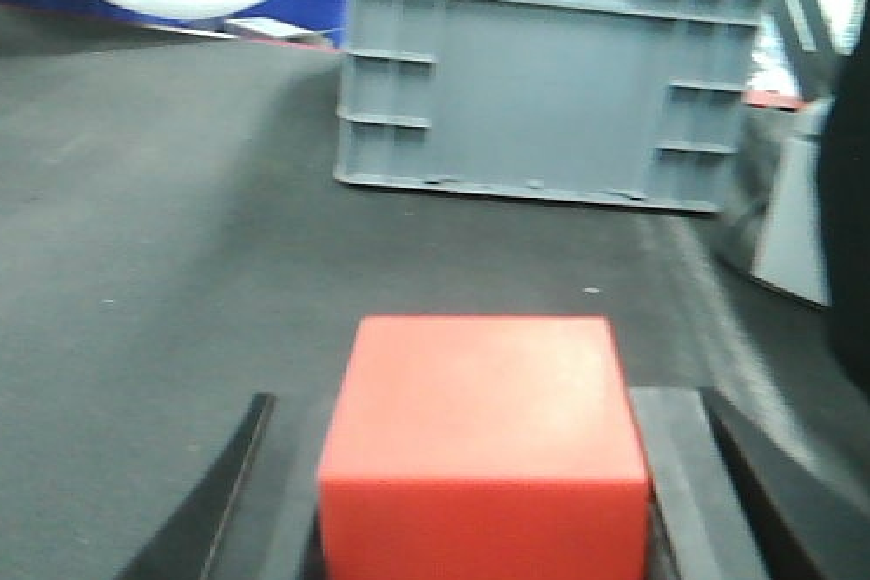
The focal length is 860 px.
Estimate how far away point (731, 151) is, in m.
0.85
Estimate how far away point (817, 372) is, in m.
0.61
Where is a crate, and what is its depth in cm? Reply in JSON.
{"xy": [542, 54], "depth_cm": 81.5}
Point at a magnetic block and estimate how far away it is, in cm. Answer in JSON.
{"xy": [485, 467], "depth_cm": 8.6}
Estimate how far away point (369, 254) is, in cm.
71.5
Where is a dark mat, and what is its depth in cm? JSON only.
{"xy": [127, 261], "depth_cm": 65.9}
